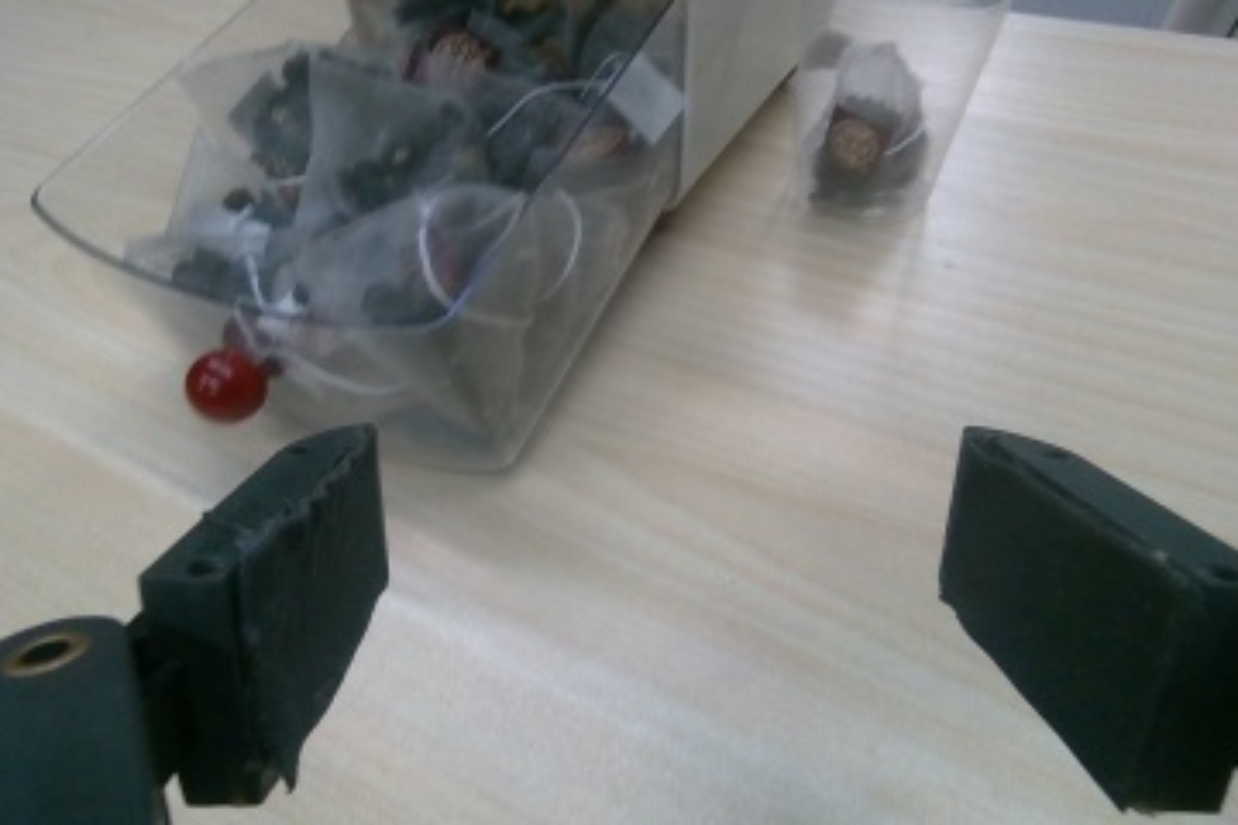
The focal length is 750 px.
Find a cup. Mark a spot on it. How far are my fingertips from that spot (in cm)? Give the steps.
Where the fingertips would meet: at (652, 455), depth ~ 11.2 cm
Cup: at (892, 63), depth ~ 21.3 cm
Ahead = object depth - fingertip depth = 21.3 - 11.2 = 10.1 cm
Right of the fingertips ~ 7.7 cm
Down from the fingertips ~ -10.6 cm
Straight-line distance = sqrt(ahead**2 + right**2 + down**2) = sqrt(10.1**2 + 7.7**2 + (-10.6)**2) = 16.5 cm
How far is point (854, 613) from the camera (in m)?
0.163
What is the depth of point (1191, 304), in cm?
22.5
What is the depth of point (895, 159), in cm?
23.7
